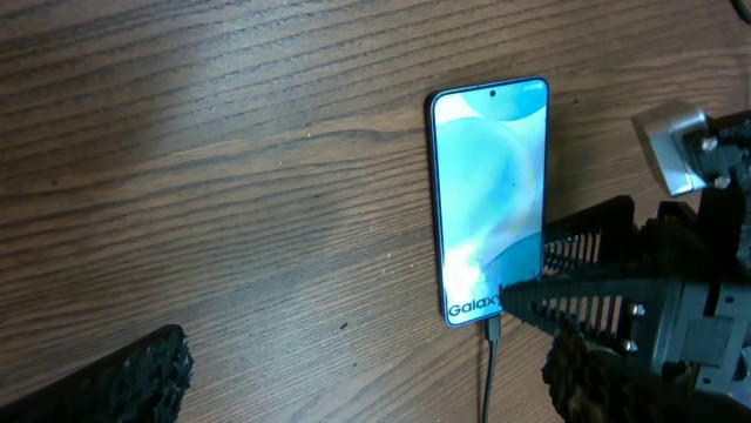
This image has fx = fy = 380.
Follow the gripper's pointing line: does it get within 1.3 inches of the phone at (488, 116)?
(A) Yes
(B) No
Answer: (B)
Along the line the hand is pointing, how far ahead of the fingertips does the phone at (488, 116) lie?
(A) 2.6 inches
(B) 6.0 inches
(C) 3.9 inches
(D) 1.7 inches
Answer: (B)
